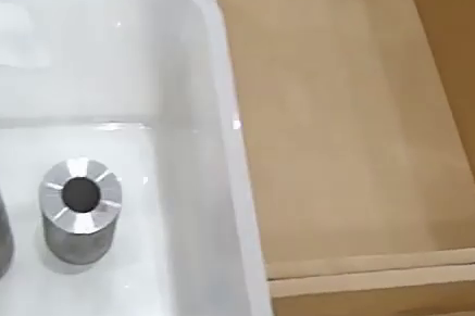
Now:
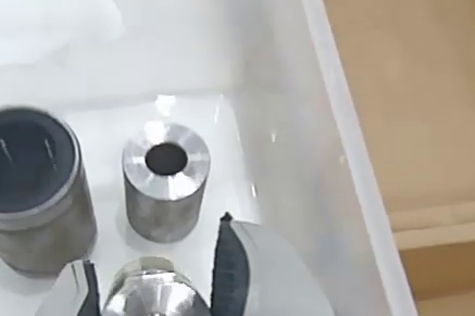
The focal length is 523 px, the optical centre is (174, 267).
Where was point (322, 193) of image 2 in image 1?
[217, 240]
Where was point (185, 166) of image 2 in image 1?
[98, 204]
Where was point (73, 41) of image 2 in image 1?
out of view
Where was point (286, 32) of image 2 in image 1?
[198, 85]
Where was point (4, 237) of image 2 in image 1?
out of view
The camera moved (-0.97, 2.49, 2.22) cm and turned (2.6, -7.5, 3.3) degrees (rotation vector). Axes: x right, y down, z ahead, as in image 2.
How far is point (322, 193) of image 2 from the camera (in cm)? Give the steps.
Same point in image 1: (217, 240)
Lens distortion: small
Corrected for the turn = (217, 240) rotated by (-2.6, 7.5, -3.3) degrees = (286, 259)
Shift in y = 259 − 193 = 66 px
Pixels from centre = 259 − 267 = -8 px
Depth = (focal length × move down − pixels from centre × move ahead) ÷ shift = (523 × 2.49 − (-8) × 2.22) ÷ 66 = (1302.27 − (-17.76)) ÷ 66 = 1320.03 ÷ 66 = 20.0 cm
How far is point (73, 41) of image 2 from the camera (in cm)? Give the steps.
Same point in image 1: out of view, so can't triangulate
Estimated depth ≈ 25.0 cm
